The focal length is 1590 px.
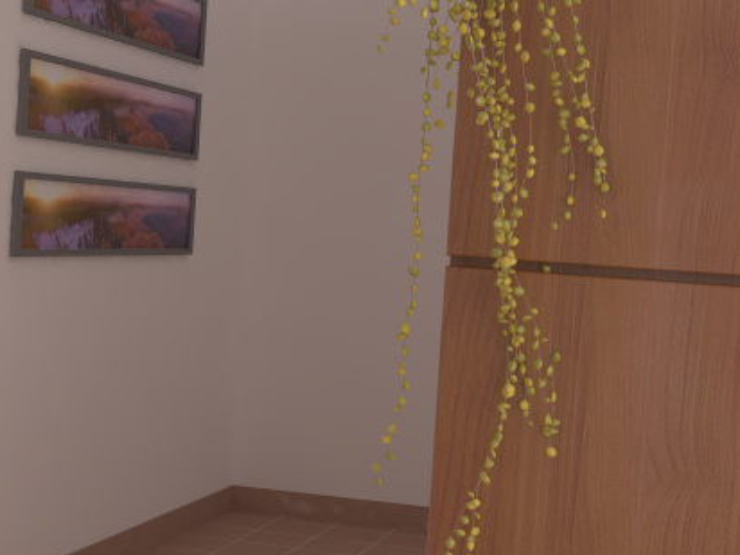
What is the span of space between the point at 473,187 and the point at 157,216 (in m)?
4.17

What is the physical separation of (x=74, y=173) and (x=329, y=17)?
1828 millimetres

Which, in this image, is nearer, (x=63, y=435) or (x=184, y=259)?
(x=63, y=435)

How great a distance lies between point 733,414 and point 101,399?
4013mm

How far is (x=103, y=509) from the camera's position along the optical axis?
5.35 metres

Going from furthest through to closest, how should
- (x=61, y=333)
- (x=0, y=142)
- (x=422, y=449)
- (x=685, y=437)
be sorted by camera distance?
(x=422, y=449) → (x=61, y=333) → (x=0, y=142) → (x=685, y=437)

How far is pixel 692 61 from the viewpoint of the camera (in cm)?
147

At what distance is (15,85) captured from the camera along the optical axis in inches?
179

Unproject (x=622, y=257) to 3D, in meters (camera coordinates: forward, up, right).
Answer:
(1.49, 0.02, 0.24)

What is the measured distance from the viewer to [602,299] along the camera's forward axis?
150cm

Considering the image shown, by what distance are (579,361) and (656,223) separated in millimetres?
148

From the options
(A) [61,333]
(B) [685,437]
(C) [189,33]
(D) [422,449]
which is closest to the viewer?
(B) [685,437]

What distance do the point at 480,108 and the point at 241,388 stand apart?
5.14m

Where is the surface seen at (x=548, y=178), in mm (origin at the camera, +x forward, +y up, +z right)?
(1506, 93, 169)

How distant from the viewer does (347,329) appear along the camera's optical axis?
6465mm

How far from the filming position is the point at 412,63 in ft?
20.9

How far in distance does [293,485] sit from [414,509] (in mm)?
516

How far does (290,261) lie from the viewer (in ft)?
21.4

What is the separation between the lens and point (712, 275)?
4.88ft

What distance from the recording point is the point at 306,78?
21.3 feet

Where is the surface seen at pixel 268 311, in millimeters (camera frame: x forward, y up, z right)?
(6551, -141, -418)

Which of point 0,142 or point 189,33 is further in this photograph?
point 189,33
